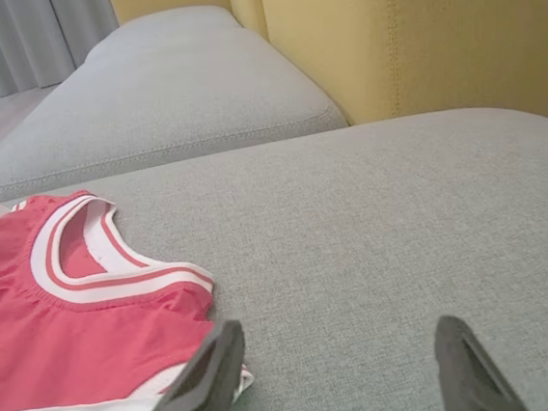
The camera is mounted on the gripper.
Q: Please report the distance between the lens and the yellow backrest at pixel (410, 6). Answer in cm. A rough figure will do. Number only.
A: 61
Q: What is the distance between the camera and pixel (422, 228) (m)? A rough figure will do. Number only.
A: 0.29
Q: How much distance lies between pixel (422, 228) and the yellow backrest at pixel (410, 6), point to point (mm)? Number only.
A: 415
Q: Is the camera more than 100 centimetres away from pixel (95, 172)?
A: no
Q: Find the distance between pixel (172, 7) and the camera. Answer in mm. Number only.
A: 2869
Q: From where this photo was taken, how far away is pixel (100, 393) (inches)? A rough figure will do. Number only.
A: 8
